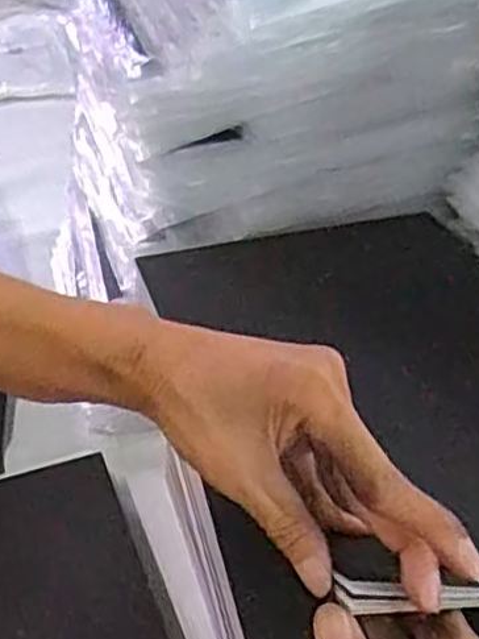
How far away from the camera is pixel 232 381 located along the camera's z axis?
1.008 ft

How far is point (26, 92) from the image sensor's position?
1417 mm

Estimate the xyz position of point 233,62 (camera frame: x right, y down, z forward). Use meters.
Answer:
(-0.004, -0.188, 0.580)

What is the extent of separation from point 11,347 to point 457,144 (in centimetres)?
50.2

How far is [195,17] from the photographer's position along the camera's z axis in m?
0.60

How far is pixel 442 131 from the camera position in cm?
69.1

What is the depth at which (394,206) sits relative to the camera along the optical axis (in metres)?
0.71

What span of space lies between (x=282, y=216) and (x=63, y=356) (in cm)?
38.3

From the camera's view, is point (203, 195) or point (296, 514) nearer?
point (296, 514)

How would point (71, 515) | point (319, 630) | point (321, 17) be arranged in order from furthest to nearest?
point (71, 515), point (321, 17), point (319, 630)

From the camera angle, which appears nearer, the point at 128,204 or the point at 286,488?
the point at 286,488

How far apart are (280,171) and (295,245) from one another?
6.7 centimetres

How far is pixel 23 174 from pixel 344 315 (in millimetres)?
712

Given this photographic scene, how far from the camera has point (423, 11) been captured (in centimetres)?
62.2

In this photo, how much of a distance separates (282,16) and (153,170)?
15.3 cm

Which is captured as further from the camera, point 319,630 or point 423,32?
point 423,32

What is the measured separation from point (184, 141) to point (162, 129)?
25 millimetres

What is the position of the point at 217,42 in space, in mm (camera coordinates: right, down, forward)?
(-16, -202, 576)

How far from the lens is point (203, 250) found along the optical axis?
629 millimetres

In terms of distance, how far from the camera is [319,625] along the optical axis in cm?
28.7

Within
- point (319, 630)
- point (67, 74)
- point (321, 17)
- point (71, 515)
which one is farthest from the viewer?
point (67, 74)

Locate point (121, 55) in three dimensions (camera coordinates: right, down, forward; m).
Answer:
(-0.093, -0.209, 0.622)

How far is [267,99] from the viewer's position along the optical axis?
61.8 cm
